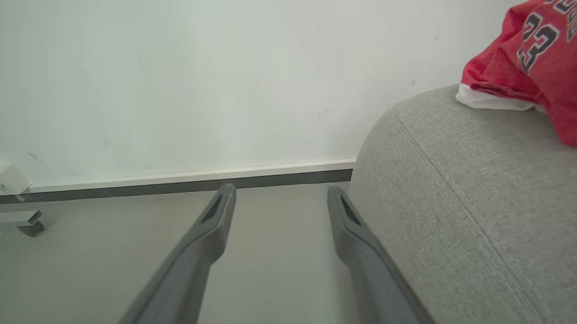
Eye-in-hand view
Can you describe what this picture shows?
Two dark gripper fingers point towards a white wall and a pale floor, with a grey fabric-covered piece of furniture on the right and a red garment lying on top of it.
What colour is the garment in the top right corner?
The garment is mostly red.
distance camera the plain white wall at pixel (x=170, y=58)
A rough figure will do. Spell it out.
Four hundred eighty-four millimetres
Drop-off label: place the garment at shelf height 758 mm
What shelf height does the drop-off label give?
758 mm
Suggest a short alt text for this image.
Gripper beside grey upholstered furniture
